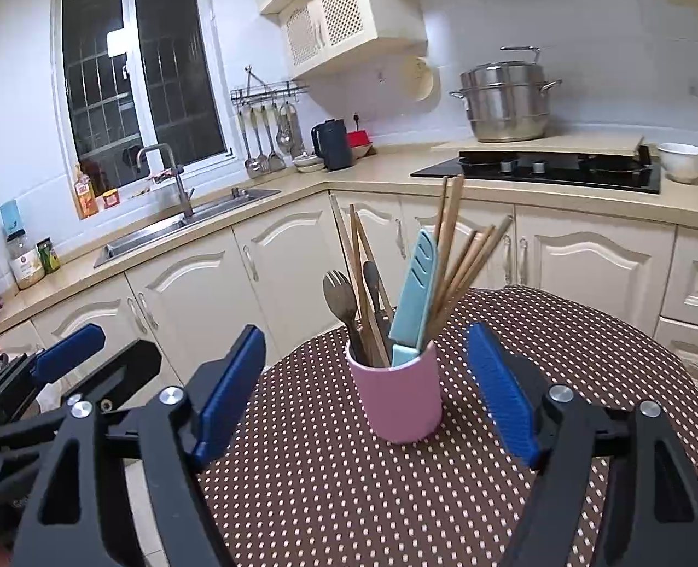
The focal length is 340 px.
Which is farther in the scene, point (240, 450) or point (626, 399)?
point (240, 450)

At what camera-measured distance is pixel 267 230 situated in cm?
123.8

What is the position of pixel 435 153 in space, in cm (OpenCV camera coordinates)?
(37.3, -56.0, 135.1)

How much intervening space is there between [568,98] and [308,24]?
128.0 cm

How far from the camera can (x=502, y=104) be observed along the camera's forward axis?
0.811m

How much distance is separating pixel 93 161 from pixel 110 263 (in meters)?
0.787

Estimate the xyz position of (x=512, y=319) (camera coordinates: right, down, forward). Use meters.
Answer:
(0.234, 0.057, 0.447)

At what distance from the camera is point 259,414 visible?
39.7cm

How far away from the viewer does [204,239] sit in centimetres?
110.4

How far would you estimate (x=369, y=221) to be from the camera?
1.226 m

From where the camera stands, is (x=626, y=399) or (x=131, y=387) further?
(x=626, y=399)

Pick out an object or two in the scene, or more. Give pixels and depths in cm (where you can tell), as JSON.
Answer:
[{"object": "cup among chopsticks", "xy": [466, 258]}, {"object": "fork", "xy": [337, 291], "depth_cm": 31.6}, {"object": "blue knife", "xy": [414, 296], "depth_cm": 26.1}, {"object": "pink cup", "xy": [401, 395], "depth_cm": 28.5}]

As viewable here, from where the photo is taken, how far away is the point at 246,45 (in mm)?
1448

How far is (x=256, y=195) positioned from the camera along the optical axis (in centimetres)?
137.8

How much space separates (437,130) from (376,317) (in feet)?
4.612

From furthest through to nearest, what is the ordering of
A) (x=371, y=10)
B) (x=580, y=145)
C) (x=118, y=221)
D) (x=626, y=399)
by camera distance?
(x=118, y=221) → (x=371, y=10) → (x=580, y=145) → (x=626, y=399)

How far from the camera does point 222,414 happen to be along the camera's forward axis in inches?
3.16

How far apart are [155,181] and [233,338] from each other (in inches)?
31.03
